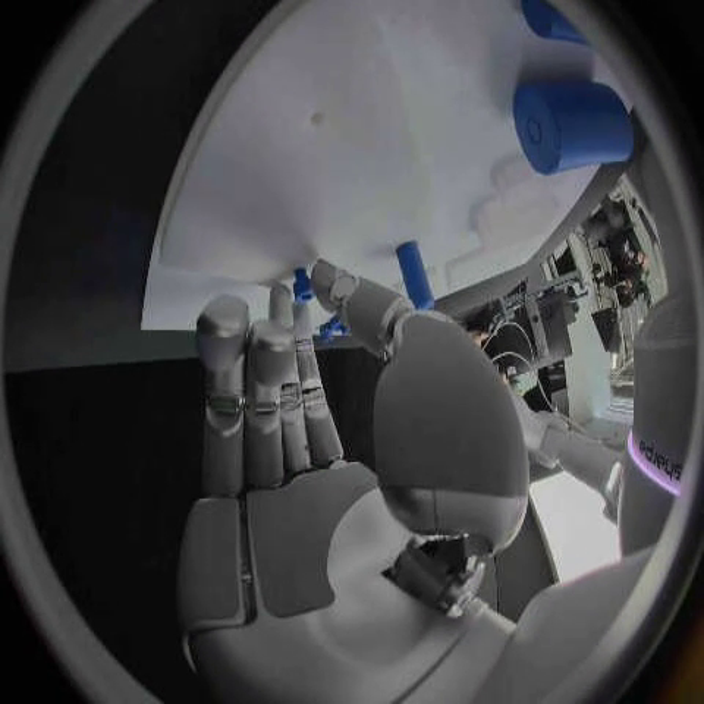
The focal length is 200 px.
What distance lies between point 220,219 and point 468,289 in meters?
0.423

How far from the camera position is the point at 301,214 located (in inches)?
3.06

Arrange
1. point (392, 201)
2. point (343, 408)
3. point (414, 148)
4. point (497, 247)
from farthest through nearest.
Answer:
point (343, 408) → point (497, 247) → point (392, 201) → point (414, 148)

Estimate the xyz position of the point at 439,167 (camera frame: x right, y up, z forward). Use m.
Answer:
(0.045, 0.071, 0.074)

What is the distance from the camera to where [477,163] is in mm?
71

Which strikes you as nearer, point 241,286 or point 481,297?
point 241,286

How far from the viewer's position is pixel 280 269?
110mm

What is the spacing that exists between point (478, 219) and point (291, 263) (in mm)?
143

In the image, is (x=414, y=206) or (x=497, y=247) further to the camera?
(x=497, y=247)

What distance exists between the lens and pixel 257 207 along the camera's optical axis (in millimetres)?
65

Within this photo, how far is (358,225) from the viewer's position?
9.7 cm

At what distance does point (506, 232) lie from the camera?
5.64 inches

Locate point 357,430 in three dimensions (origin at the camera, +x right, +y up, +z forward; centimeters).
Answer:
(6.6, -42.0, 126.7)

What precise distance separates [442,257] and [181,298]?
22.8cm

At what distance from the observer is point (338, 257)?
11.9 centimetres

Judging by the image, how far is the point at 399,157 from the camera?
65mm

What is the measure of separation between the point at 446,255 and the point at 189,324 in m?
0.257

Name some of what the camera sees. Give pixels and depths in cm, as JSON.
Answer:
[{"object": "small blue peg", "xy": [415, 272], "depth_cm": 11.6}]
